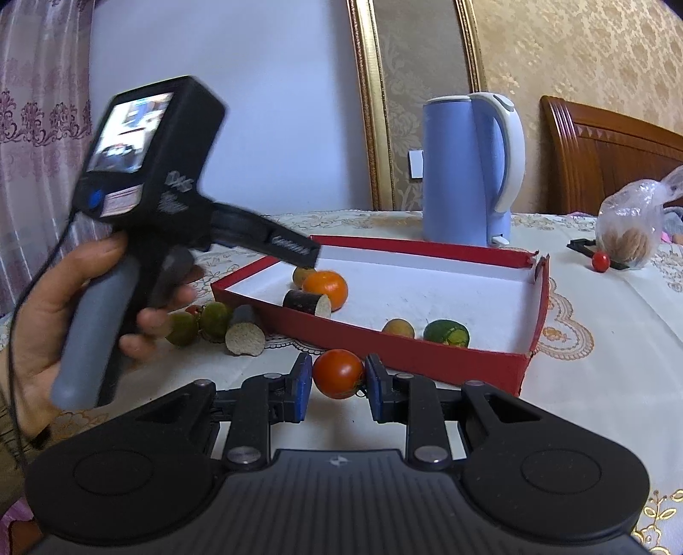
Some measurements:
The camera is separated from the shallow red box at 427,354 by 19.8 cm.
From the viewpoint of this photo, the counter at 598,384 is 16.4 cm away.
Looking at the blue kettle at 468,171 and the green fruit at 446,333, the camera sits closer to the green fruit.
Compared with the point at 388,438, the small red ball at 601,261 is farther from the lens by 14.3 cm.
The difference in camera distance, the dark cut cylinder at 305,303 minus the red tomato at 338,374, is 14.2 cm.
